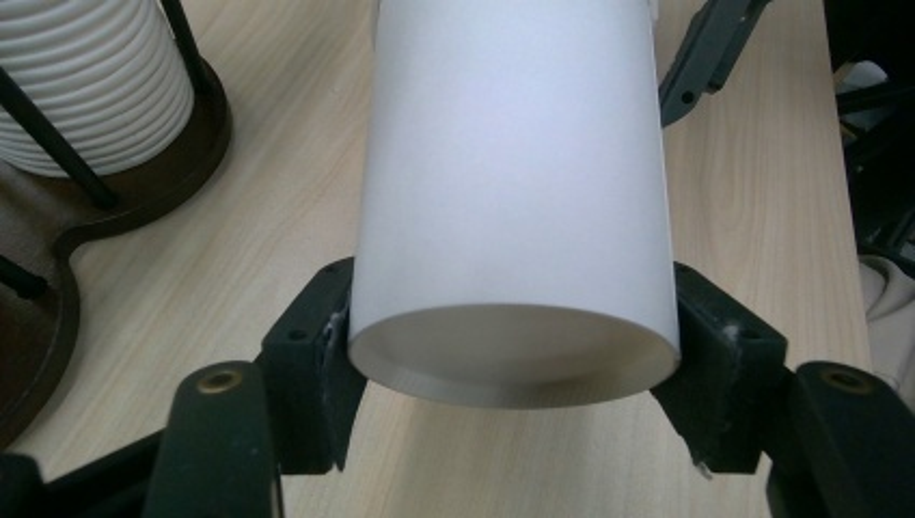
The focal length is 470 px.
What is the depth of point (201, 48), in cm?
23.0
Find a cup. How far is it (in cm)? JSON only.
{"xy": [512, 184], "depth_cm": 6.3}
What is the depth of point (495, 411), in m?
0.174
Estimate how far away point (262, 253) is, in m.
0.187
